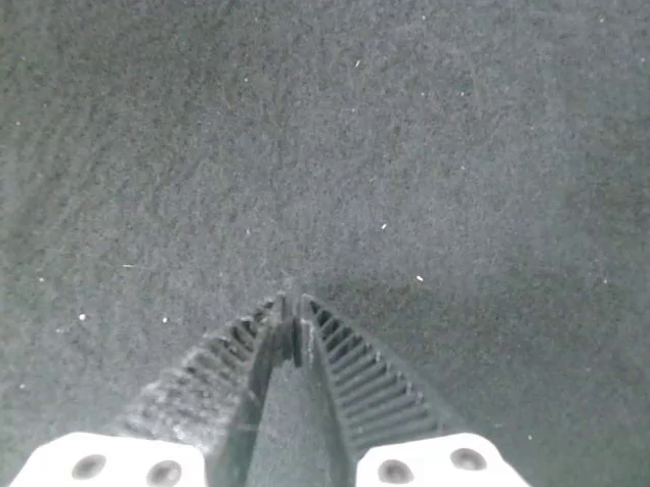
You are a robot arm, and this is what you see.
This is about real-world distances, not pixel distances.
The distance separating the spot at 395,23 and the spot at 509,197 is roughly 6.7 centimetres.
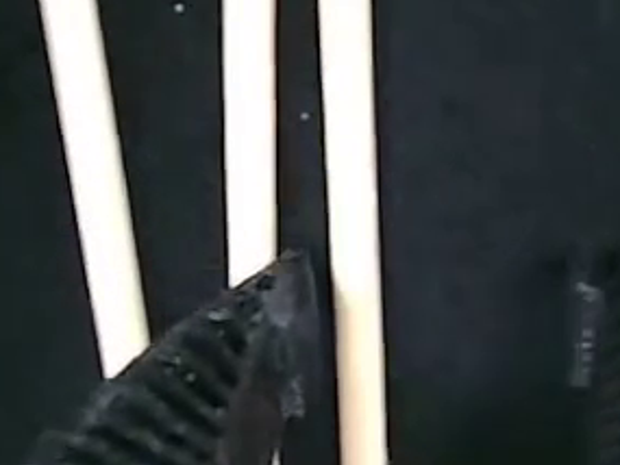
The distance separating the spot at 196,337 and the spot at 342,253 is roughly 2.2 centimetres.
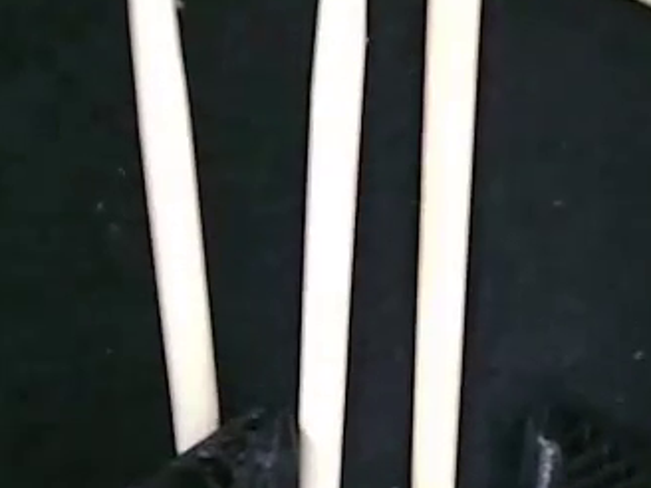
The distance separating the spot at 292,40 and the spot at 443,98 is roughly 1.9 centimetres.
